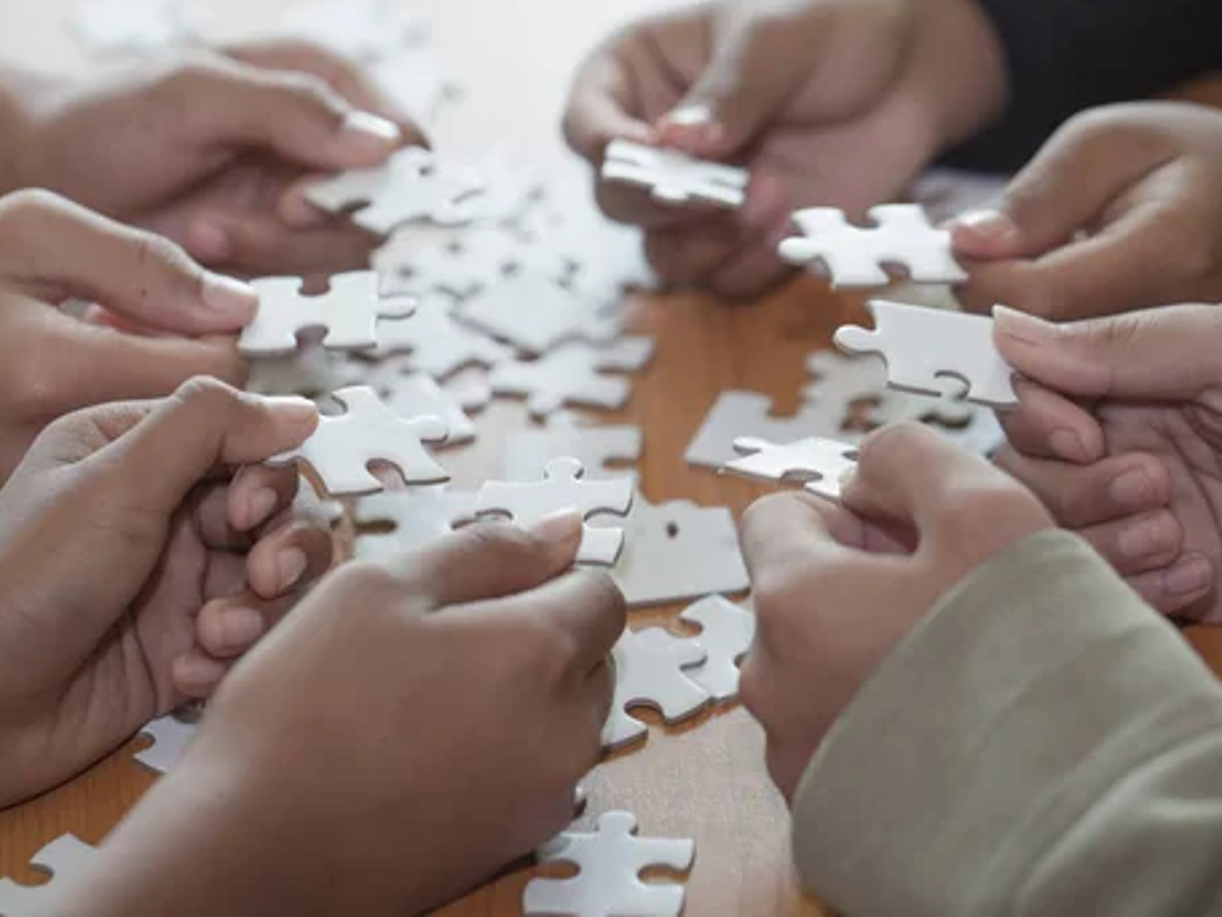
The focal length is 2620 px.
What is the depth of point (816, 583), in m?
0.53
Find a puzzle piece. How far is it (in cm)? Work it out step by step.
Position in the image: (933, 352)
Edges: (845, 325), (1008, 376)
Size in the image = √((1008 - 845)² + (376 - 325)²) = 171 px
Actual size ≈ 3.9 cm
Distance from the camera = focal length · actual size / size in the image = 2620 · 3.9 / 171 = 59.8 cm
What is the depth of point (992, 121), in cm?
74.2
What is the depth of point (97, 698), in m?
0.57
